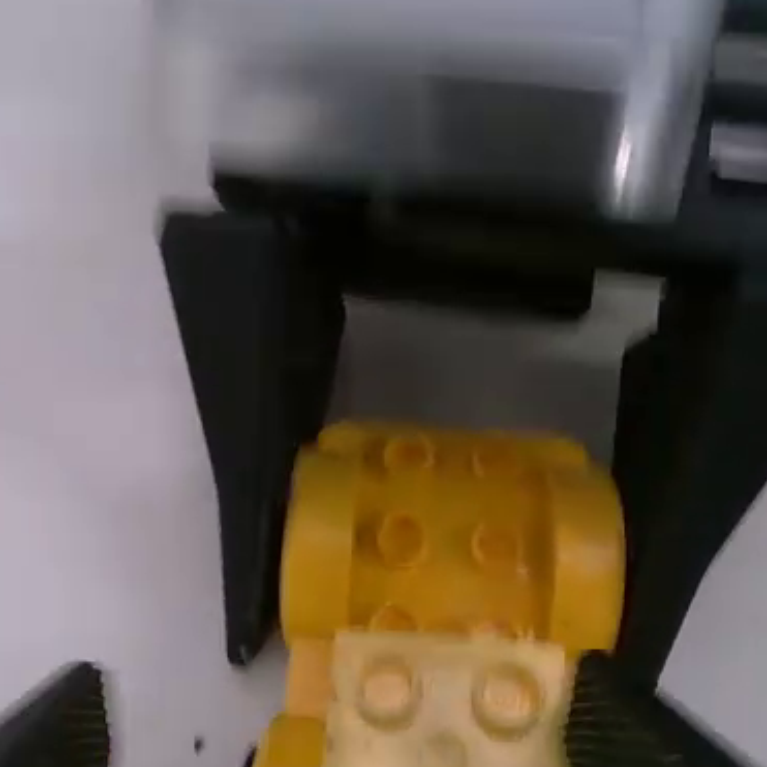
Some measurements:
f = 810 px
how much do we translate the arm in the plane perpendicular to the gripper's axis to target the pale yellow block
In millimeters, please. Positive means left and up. (-13, -14)
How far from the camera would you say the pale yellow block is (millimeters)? 105
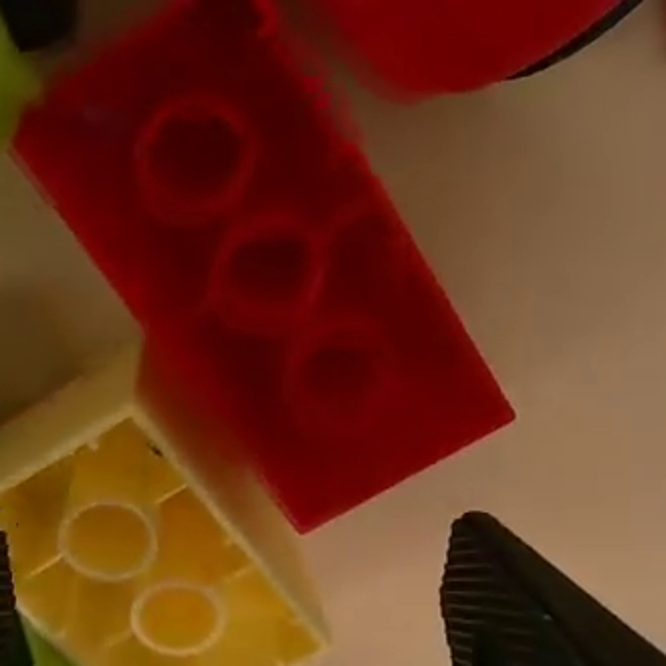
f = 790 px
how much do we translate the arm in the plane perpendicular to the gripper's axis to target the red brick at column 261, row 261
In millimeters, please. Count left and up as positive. (-4, +32)
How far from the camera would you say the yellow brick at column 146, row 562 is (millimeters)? 109
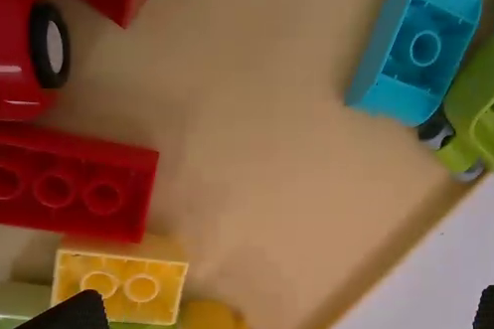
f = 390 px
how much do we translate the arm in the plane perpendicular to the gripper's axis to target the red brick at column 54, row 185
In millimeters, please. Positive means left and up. (+87, +6)
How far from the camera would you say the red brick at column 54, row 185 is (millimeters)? 140
